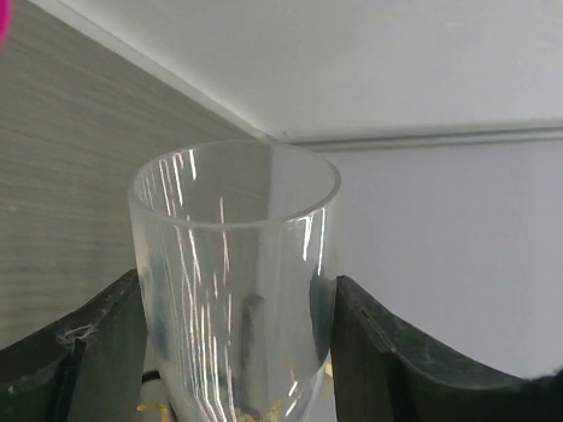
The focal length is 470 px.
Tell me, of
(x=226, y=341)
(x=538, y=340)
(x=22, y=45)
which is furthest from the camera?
(x=538, y=340)

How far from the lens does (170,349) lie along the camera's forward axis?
122mm

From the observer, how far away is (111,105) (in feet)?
1.886

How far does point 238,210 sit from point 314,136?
89.4 cm

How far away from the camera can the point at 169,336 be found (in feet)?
0.394

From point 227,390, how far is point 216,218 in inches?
2.12

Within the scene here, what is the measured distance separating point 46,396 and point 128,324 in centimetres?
4.8

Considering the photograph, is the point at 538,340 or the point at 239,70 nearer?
the point at 239,70

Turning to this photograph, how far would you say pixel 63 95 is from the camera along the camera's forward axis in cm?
50.3

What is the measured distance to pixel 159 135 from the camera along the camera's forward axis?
668mm

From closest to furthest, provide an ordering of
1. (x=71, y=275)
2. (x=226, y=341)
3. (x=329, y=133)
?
(x=226, y=341) < (x=71, y=275) < (x=329, y=133)

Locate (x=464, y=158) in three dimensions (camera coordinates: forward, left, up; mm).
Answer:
(954, -355, 101)

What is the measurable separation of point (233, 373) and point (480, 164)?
921mm

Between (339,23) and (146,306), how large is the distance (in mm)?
511

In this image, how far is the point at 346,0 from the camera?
0.516 meters

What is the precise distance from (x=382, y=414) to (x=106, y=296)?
6.9 centimetres

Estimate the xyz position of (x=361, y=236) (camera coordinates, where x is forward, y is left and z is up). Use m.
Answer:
(1.010, -0.165, -0.055)

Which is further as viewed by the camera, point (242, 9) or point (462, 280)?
point (462, 280)

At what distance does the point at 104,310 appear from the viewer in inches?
4.00

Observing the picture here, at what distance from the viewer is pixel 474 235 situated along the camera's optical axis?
3.049 feet

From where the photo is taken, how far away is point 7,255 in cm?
43.8

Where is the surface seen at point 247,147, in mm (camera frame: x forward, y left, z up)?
(148, 11, 20)

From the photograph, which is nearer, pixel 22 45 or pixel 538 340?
pixel 22 45
